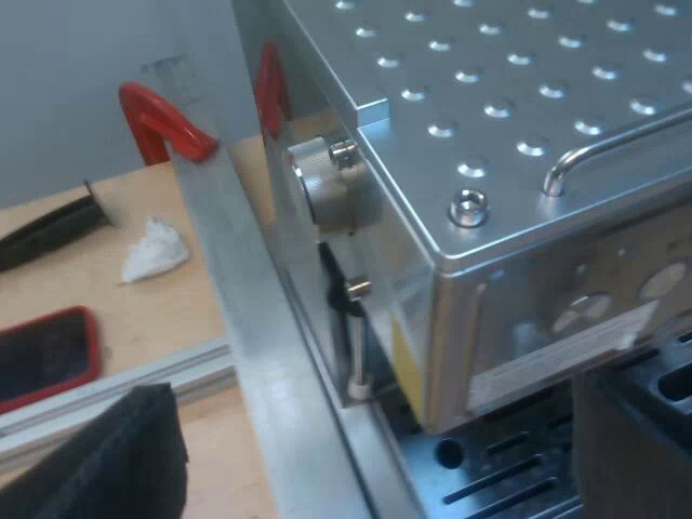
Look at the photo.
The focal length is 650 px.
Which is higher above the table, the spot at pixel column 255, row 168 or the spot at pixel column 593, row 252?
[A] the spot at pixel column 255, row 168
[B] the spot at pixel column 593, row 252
[B] the spot at pixel column 593, row 252

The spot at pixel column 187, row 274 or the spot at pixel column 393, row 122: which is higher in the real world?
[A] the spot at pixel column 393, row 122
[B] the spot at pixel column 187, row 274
[A] the spot at pixel column 393, row 122

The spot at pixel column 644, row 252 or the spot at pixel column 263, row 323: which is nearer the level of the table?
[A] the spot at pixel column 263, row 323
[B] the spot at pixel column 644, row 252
[A] the spot at pixel column 263, row 323

